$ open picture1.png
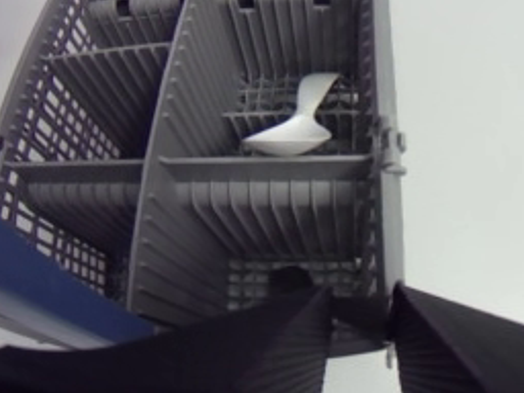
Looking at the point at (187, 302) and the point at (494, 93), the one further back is the point at (494, 93).
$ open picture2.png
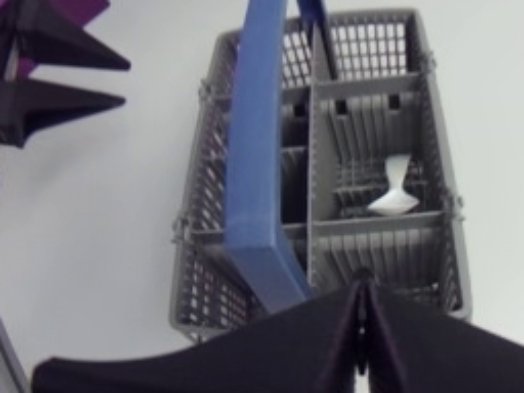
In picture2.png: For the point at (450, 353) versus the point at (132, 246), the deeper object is the point at (132, 246).
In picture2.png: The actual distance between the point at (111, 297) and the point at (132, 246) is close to 0.050 m.
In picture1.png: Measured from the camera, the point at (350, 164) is 0.145 m away.
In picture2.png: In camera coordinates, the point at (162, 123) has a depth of 0.476 m.
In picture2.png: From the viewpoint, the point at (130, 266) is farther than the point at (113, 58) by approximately 0.100 m.
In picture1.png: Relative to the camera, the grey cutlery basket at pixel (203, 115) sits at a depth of 0.194 m.
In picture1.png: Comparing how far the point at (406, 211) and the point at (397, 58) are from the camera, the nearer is the point at (406, 211).
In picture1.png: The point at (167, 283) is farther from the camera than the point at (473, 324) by 0.093 m.
